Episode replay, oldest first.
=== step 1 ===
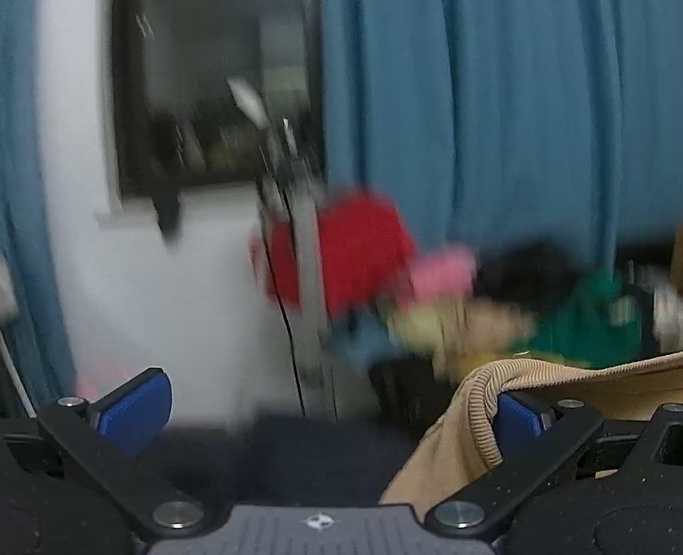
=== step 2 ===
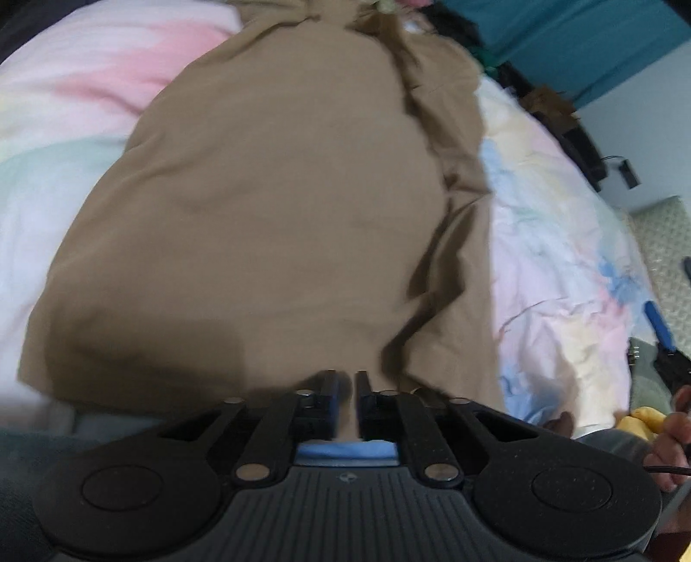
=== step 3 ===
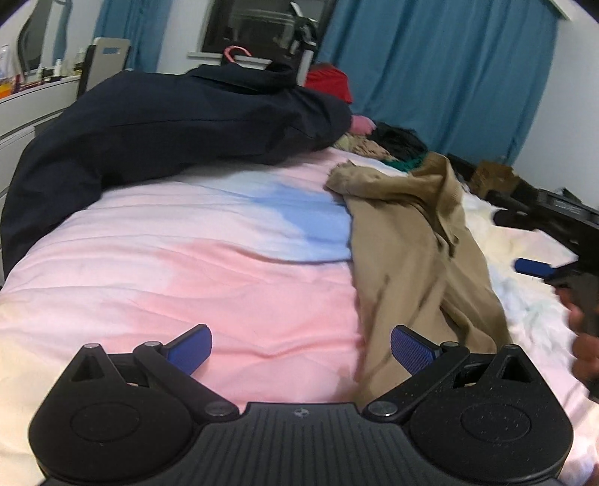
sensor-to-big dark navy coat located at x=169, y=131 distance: 0.3 meters
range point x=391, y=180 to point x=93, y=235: 0.4 meters
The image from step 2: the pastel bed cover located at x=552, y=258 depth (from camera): 0.5 meters
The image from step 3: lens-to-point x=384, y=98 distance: 1.5 meters
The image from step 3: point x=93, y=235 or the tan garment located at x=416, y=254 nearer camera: point x=93, y=235
